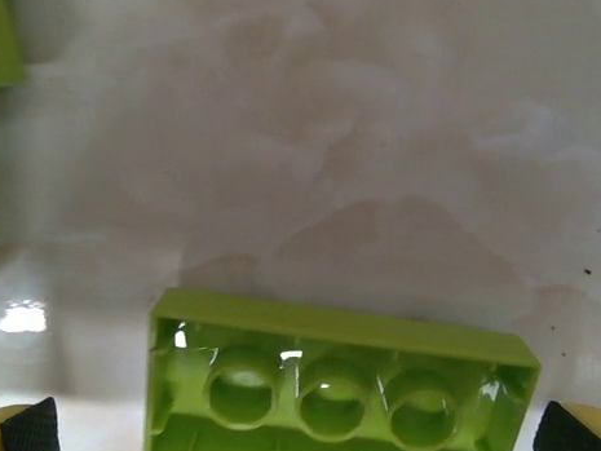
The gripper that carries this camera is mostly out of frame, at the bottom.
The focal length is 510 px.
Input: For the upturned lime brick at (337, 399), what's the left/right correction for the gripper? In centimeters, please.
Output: 0.8 cm to the right
